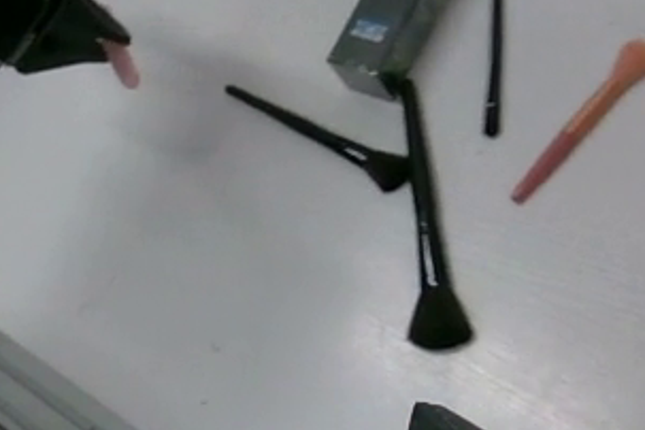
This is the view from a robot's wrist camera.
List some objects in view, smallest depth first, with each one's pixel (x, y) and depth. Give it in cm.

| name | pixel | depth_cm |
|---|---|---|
| black makeup brush | [439, 322] | 51.5 |
| black makeup brush | [386, 171] | 56.1 |

